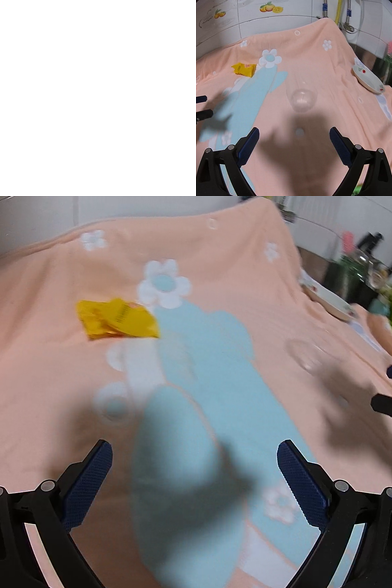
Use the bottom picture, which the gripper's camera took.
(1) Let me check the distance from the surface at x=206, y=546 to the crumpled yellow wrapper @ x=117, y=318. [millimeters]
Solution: about 236 mm
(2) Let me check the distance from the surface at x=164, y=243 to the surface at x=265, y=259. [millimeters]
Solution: about 220 mm
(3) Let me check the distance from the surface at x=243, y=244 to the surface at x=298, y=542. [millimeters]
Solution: about 471 mm
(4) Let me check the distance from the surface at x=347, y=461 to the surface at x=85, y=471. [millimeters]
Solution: about 242 mm
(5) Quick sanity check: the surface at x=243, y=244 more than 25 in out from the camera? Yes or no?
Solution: no
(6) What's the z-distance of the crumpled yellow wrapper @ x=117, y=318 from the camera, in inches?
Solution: about 8.3 in
